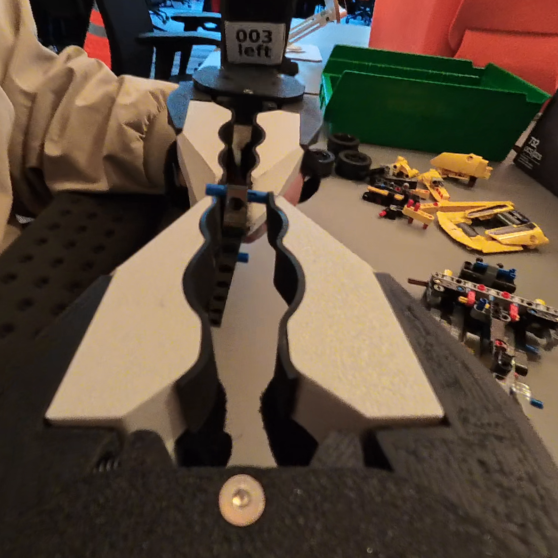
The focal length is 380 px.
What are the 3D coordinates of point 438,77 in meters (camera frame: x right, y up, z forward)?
(0.284, 0.370, 0.675)

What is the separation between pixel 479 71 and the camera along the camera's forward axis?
66.7 cm

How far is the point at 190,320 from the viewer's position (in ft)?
0.269

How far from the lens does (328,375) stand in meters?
0.074

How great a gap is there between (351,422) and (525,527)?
2.5 cm

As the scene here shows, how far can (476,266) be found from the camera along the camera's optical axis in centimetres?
34.1

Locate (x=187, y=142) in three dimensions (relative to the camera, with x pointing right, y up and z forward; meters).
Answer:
(-0.045, 0.067, 0.174)

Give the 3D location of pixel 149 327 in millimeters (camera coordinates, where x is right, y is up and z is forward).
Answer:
(-28, -10, 80)

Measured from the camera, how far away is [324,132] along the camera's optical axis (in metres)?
0.592

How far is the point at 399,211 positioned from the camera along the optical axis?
1.393ft

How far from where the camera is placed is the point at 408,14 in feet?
2.424

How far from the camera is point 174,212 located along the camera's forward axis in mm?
376

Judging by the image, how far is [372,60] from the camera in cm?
66.8
